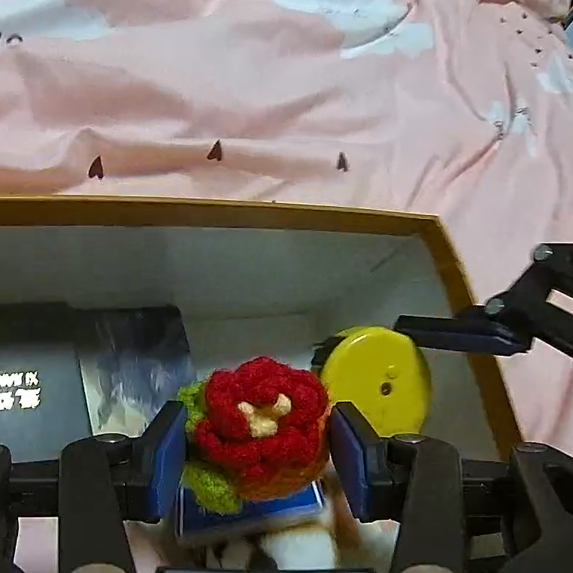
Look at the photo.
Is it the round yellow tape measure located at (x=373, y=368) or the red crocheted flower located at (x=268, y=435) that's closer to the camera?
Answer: red crocheted flower
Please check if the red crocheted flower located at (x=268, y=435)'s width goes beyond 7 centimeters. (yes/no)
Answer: no
